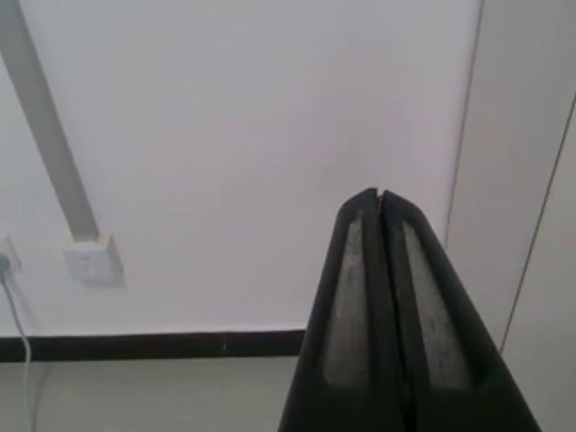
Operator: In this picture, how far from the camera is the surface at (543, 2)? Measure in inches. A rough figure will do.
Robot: 19
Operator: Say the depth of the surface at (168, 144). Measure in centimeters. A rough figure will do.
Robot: 81
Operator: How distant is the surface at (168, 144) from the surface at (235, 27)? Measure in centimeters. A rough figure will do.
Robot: 19
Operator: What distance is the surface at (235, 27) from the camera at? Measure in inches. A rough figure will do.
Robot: 28
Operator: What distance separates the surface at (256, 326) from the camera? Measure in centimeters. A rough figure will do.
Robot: 104
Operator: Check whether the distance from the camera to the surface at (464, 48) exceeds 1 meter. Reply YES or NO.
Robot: NO
